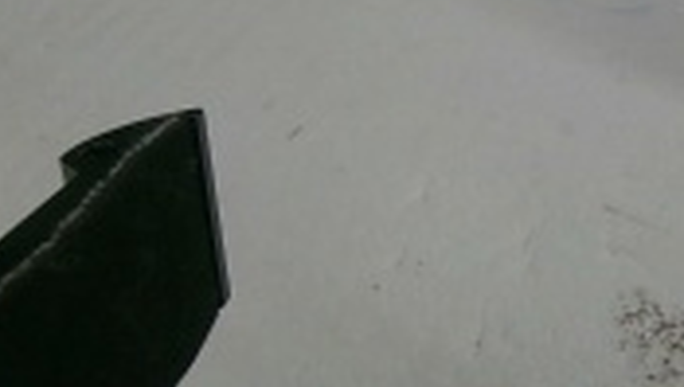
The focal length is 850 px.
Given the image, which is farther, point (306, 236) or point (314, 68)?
point (314, 68)

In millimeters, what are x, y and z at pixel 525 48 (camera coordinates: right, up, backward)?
(50, 40, -227)

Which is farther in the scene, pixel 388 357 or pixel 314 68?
pixel 314 68

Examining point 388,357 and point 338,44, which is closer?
point 388,357

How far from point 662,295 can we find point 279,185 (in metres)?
0.10

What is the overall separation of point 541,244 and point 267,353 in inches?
2.43

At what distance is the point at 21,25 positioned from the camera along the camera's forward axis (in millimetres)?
291

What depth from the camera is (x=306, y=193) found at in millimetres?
213

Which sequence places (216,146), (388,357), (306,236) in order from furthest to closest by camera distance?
(216,146), (306,236), (388,357)

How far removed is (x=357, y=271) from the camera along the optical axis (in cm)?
19.4

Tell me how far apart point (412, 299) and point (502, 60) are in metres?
0.08

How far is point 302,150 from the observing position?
0.22 meters

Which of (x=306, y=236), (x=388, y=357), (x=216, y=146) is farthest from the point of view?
(x=216, y=146)

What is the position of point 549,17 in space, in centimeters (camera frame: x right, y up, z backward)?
(5.9, 5.0, -23.4)

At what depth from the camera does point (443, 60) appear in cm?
23.2

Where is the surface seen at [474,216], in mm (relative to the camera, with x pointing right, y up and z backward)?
(31, -5, -195)

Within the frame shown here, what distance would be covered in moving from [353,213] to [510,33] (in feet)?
0.24

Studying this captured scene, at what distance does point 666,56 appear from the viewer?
212 millimetres

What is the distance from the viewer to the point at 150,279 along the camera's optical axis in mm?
88

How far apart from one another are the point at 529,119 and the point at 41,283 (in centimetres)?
15.6

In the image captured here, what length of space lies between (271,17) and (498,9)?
69 mm

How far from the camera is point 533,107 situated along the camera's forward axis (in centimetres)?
21.3

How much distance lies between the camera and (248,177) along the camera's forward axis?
22.1 centimetres
